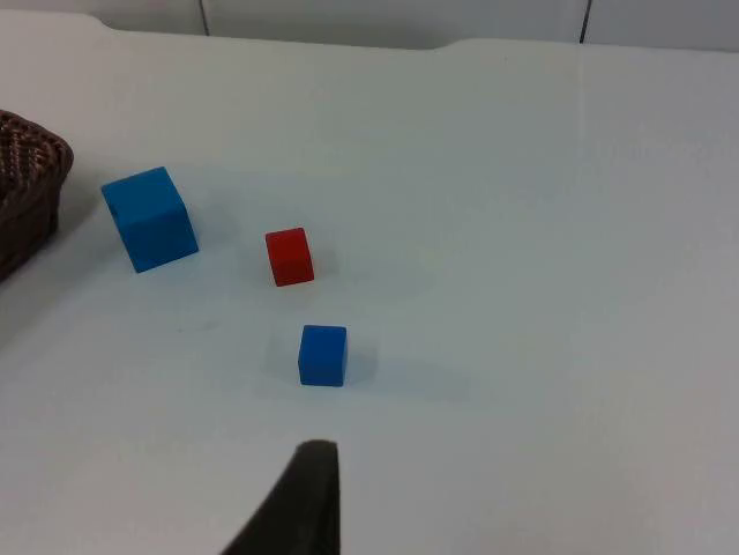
<question>How far does the spot at 661,200 sit from the spot at 36,450?
[A] 48.7 cm
[B] 29.5 cm</question>
<answer>A</answer>
<question>If I drew a straight line from the spot at 356,130 to the spot at 709,56, how long would it be?
[A] 104.1 cm
[B] 61.5 cm
[C] 36.3 cm</question>
<answer>C</answer>
<question>distance camera the spot at 144,195
[A] 73.6 cm
[B] 35.6 cm
[C] 51.2 cm
[D] 105.7 cm</question>
<answer>C</answer>
<question>closer to camera: the spot at 661,200 or the spot at 709,56?
[A] the spot at 709,56
[B] the spot at 661,200</question>
<answer>B</answer>
